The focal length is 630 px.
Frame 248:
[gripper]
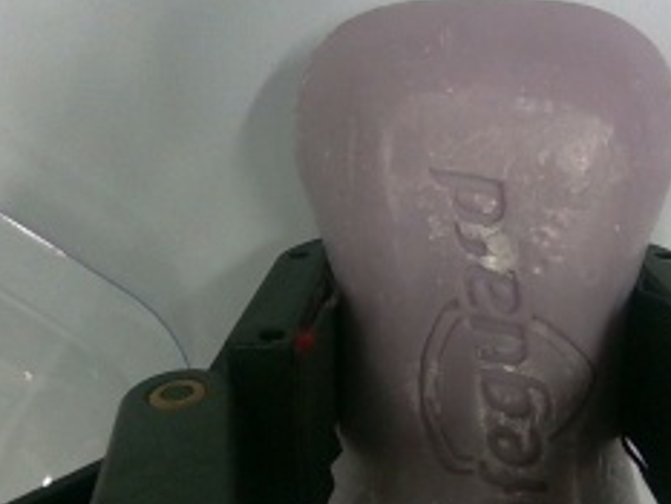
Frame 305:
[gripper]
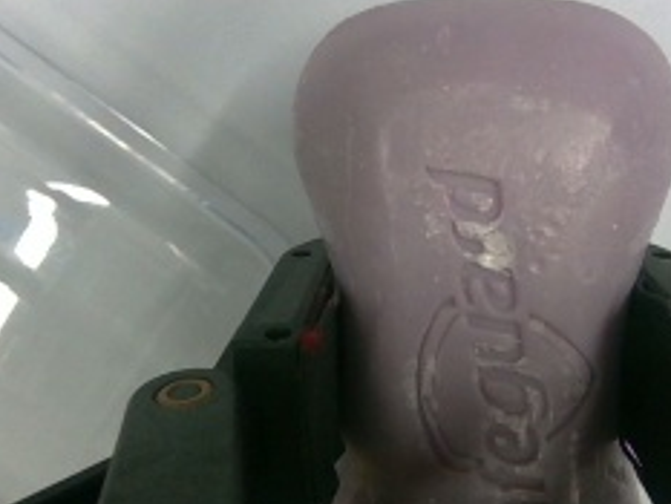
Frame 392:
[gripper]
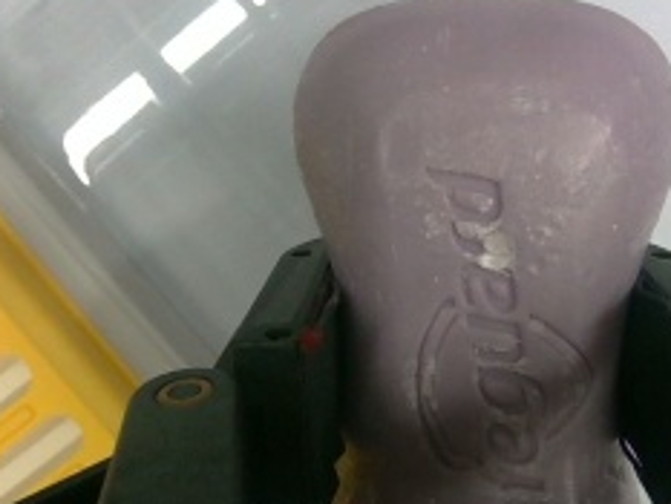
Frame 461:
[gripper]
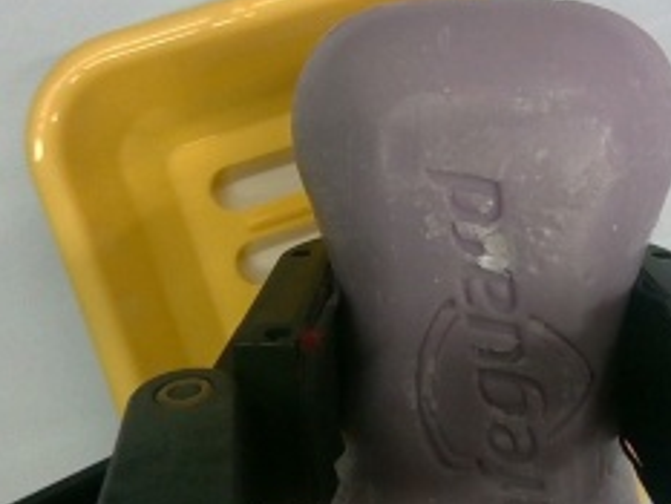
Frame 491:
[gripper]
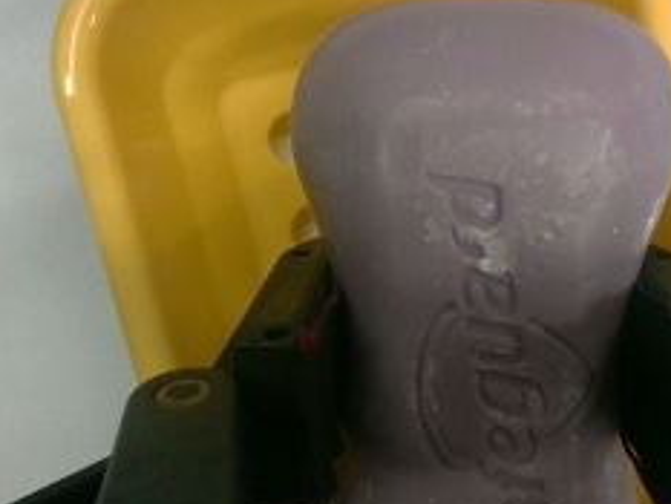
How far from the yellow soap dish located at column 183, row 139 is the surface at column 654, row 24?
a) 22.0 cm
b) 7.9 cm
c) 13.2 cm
b) 7.9 cm

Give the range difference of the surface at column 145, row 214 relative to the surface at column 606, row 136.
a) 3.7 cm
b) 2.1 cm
a) 3.7 cm

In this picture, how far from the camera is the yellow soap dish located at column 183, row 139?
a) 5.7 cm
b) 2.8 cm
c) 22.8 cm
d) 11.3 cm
d) 11.3 cm

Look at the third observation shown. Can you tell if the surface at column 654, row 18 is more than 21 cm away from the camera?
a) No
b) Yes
a) No

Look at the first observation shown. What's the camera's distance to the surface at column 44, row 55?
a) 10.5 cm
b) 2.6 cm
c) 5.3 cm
a) 10.5 cm

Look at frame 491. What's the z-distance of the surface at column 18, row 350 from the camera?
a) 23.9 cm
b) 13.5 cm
b) 13.5 cm

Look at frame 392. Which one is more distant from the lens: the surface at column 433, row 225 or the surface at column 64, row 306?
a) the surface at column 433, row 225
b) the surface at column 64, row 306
b) the surface at column 64, row 306

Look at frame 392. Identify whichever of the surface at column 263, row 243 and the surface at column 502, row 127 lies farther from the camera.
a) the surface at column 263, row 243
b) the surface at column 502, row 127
a) the surface at column 263, row 243

